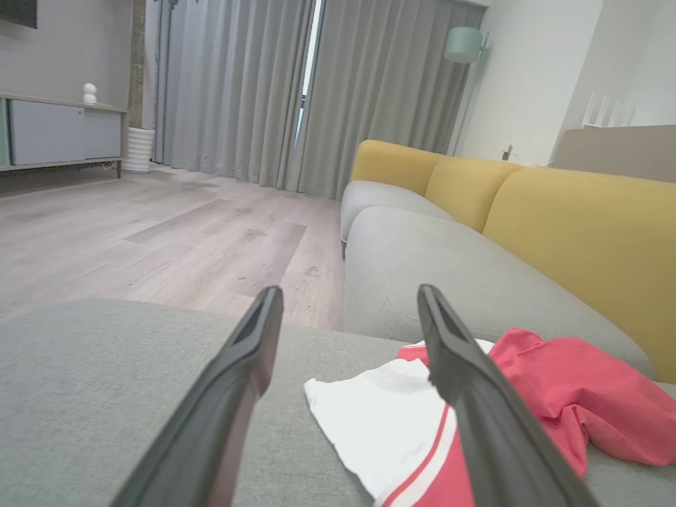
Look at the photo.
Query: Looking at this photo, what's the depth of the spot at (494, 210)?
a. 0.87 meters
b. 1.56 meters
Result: b
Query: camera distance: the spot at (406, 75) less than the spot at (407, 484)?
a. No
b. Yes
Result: a
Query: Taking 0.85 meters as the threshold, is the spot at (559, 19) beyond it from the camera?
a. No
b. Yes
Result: b
